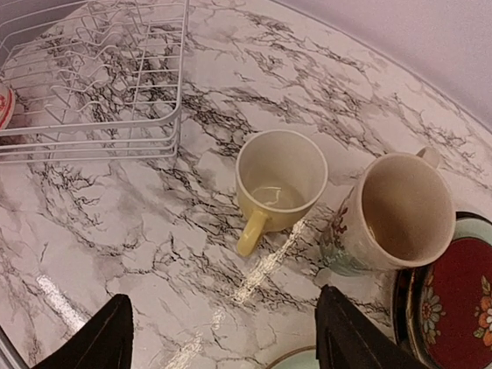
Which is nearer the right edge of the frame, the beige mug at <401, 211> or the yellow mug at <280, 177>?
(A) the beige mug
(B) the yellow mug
(A) the beige mug
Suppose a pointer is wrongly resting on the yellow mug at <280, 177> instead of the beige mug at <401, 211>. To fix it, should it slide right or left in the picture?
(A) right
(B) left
(A) right
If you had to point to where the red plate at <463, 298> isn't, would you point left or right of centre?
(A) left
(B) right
(A) left
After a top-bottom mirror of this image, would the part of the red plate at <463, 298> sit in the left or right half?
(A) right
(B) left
(A) right
